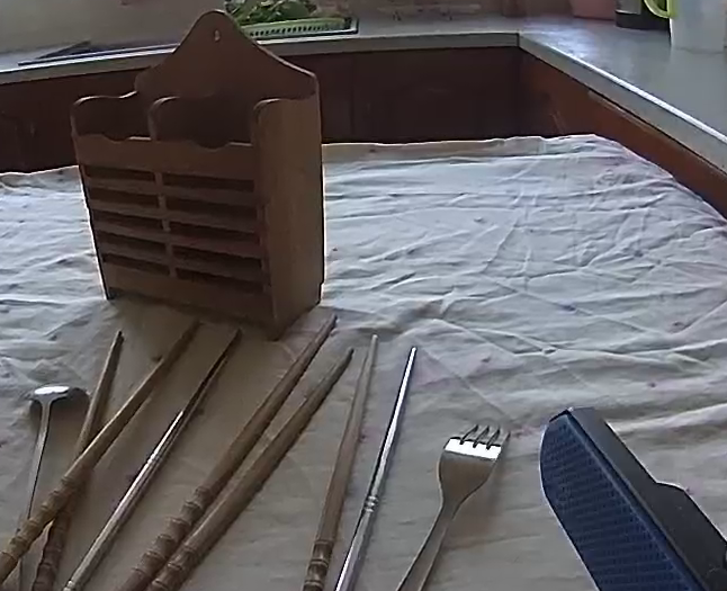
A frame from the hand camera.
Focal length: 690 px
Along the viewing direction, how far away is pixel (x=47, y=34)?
1.853 m
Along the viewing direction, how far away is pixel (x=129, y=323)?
0.424 m
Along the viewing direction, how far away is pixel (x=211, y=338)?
0.408 m
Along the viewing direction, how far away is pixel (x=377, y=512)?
0.279 m
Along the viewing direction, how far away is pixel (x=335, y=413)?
0.343 m
